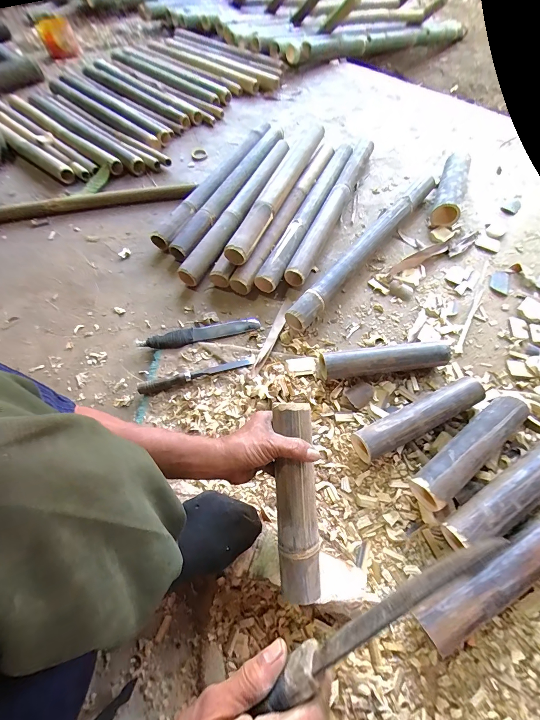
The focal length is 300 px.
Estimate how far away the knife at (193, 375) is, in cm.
64.4
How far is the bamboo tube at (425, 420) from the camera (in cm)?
56.8
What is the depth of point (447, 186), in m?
0.841
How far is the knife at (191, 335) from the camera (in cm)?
70.1
